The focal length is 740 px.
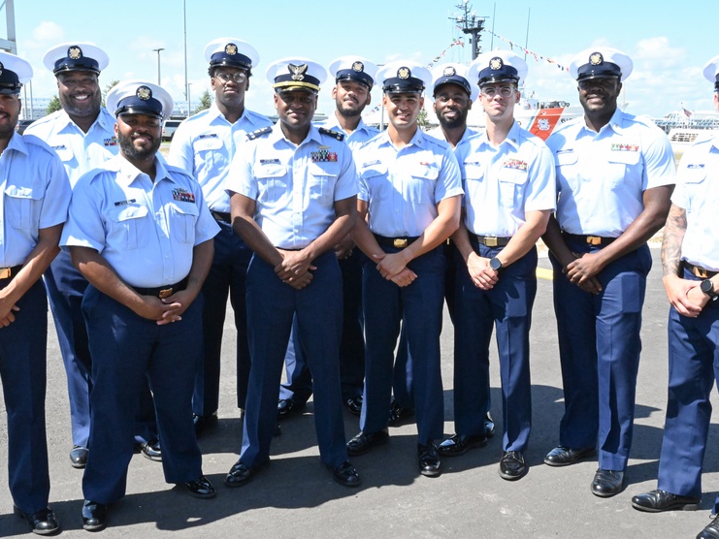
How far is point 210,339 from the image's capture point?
15.2 feet

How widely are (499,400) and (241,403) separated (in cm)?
180

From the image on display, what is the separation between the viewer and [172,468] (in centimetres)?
376

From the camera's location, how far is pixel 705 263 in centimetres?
346

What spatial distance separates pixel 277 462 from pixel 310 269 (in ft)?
3.78

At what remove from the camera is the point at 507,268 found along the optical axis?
4.08 metres

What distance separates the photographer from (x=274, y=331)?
3910 millimetres

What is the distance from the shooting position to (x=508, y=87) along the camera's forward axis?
4121mm

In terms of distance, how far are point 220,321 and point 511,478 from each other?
2.01m

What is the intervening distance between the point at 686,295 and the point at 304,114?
210cm

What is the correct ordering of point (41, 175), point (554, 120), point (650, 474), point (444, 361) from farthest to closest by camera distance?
1. point (554, 120)
2. point (444, 361)
3. point (650, 474)
4. point (41, 175)

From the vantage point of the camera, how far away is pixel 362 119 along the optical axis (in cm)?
551

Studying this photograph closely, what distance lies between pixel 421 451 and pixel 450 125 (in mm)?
1954

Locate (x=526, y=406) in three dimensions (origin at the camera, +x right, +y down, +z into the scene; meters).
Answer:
(0.94, 0.77, 4.18)

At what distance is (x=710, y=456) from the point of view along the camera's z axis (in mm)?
4271

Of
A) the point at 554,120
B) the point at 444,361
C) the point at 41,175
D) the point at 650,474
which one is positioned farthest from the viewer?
the point at 554,120

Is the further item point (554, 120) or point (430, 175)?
point (554, 120)

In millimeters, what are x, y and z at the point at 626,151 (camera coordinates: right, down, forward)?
(1421, -629, 3941)

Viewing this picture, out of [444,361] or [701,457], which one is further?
[444,361]

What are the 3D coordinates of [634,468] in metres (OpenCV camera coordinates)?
(1.52, 1.10, 4.13)

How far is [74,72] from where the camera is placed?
4.28 metres

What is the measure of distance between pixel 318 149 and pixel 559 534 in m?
2.23

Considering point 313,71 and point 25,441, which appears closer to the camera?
point 25,441
